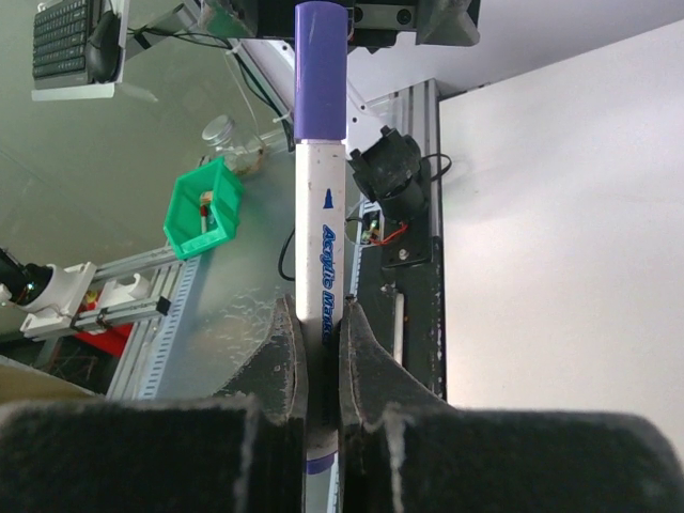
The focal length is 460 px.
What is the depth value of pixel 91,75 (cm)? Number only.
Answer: 70.0
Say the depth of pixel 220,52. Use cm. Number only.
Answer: 87.6
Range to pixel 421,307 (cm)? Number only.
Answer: 58.9
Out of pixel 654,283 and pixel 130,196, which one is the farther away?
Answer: pixel 130,196
